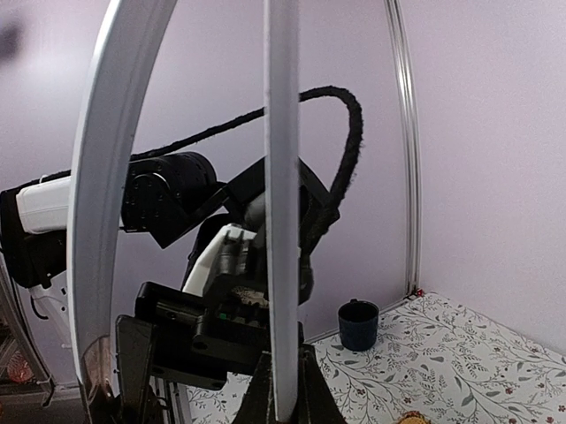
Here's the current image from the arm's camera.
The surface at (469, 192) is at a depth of 62.6 cm.
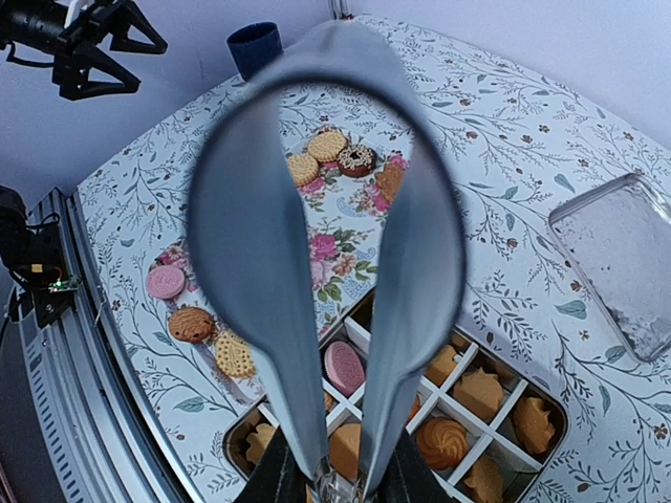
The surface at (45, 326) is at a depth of 35.9 cm.
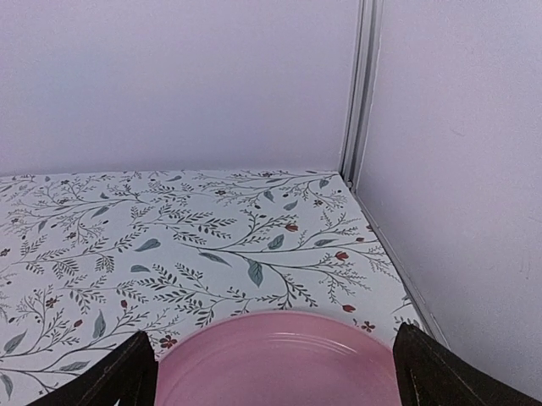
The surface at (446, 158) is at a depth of 27.4 cm.
